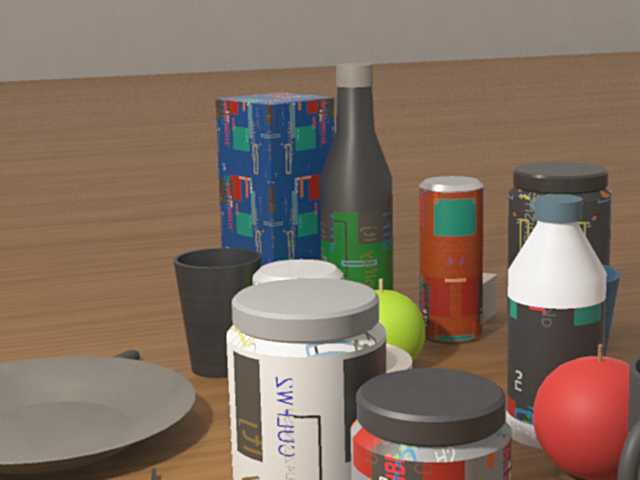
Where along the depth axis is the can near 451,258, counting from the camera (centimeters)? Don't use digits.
Ninety-seven centimetres
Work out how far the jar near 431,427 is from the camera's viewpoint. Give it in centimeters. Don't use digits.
Fifty-four centimetres
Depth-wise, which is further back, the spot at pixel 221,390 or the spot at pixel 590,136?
The spot at pixel 590,136
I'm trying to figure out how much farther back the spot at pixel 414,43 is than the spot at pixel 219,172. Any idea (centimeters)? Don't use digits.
Three hundred seven centimetres
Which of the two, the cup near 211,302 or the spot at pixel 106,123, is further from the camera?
The spot at pixel 106,123
